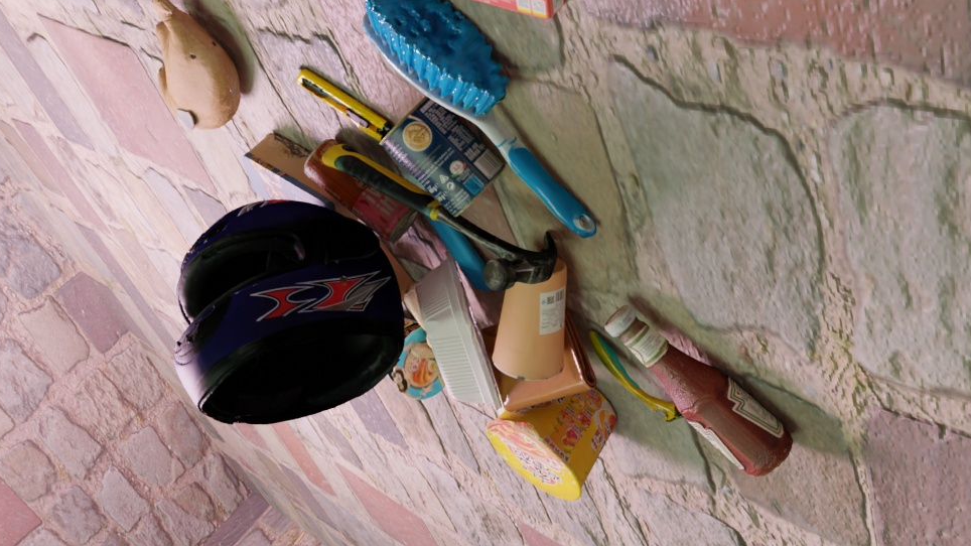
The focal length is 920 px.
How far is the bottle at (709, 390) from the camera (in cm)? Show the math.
Opposite edges: (613, 313), (781, 463)
Physical size across the line of sight ≈ 22.5 cm
Size in pixels = √((781 − 613)² + (463 − 313)²) = 225 px
Distance = focal length × physical size ÷ size in pixels = 920 × 22.5 ÷ 225 = 92.0 cm
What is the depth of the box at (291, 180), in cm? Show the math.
Opposite edges: (244, 154), (356, 216)
Physical size across the line of sight ≈ 17.3 cm
Size in pixels = √((356 − 244)² + (216 − 154)²) = 128 px
Distance = focal length × physical size ÷ size in pixels = 920 × 17.3 ÷ 128 = 124.3 cm
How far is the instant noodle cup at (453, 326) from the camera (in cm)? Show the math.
Opposite edges: (441, 262), (495, 412)
Physical size across the line of sight ≈ 19.6 cm
Size in pixels = √((495 − 441)² + (412 − 262)²) = 159 px
Distance = focal length × physical size ÷ size in pixels = 920 × 19.6 ÷ 159 = 113.4 cm
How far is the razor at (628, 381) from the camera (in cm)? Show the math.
Opposite edges: (588, 332), (678, 418)
Physical size across the line of sight ≈ 13.8 cm
Size in pixels = √((678 − 588)² + (418 − 332)²) = 124 px
Distance = focal length × physical size ÷ size in pixels = 920 × 13.8 ÷ 124 = 102.4 cm
